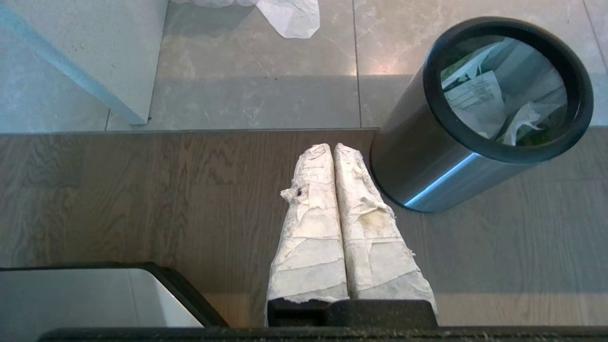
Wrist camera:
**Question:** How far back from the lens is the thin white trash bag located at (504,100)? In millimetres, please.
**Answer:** roughly 518 millimetres

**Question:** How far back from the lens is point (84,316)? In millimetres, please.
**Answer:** roughly 399 millimetres

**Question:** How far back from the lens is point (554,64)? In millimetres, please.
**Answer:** roughly 425 millimetres

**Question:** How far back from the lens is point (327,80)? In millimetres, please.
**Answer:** roughly 785 millimetres

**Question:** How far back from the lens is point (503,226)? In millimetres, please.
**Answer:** roughly 676 millimetres

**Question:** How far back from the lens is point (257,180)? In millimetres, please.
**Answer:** roughly 712 millimetres

